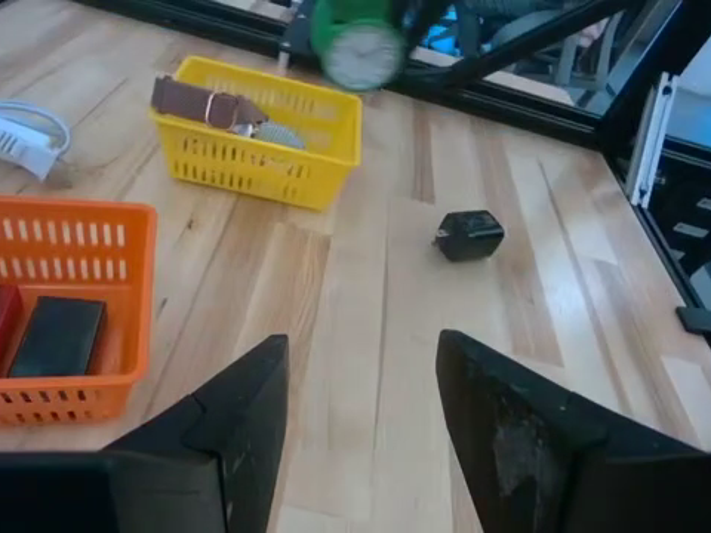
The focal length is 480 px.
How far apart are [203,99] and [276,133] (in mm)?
82

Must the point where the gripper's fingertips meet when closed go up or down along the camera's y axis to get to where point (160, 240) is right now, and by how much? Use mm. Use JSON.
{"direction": "up", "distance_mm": 38}

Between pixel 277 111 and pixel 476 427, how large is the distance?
39.5 centimetres

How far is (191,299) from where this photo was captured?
29.6cm

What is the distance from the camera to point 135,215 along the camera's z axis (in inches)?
10.19

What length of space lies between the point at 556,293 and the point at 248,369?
14.39 inches

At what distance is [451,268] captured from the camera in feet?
1.271

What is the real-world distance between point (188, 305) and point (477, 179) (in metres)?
0.328

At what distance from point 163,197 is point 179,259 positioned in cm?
6.7

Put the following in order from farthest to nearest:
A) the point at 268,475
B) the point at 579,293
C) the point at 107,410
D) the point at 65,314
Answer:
1. the point at 579,293
2. the point at 65,314
3. the point at 107,410
4. the point at 268,475

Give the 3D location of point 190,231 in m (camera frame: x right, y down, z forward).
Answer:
(-0.119, -0.025, 0.338)

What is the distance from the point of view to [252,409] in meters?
0.069

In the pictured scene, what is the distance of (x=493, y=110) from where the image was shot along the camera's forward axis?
60.9 cm

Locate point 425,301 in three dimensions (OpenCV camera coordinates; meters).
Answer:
(0.050, 0.025, 0.353)

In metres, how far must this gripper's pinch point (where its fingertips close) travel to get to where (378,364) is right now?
0.196

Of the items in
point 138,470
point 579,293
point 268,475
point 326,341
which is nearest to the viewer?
point 138,470

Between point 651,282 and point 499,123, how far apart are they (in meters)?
0.270

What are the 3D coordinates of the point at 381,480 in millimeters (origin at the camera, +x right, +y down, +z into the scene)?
(13, 112, 250)

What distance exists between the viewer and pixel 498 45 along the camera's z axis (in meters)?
0.567

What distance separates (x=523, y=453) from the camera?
7.1cm

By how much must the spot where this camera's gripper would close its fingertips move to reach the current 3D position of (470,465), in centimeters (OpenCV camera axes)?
(1.8, 1.7, -2.0)

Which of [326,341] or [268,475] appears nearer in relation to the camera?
[268,475]

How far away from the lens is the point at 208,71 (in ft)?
1.335

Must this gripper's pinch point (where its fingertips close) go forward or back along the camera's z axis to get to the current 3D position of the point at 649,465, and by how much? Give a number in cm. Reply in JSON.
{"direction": "back", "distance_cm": 6.1}

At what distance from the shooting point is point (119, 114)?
41.4 cm

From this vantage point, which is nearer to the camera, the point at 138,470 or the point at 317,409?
the point at 138,470

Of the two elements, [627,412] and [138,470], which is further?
[627,412]
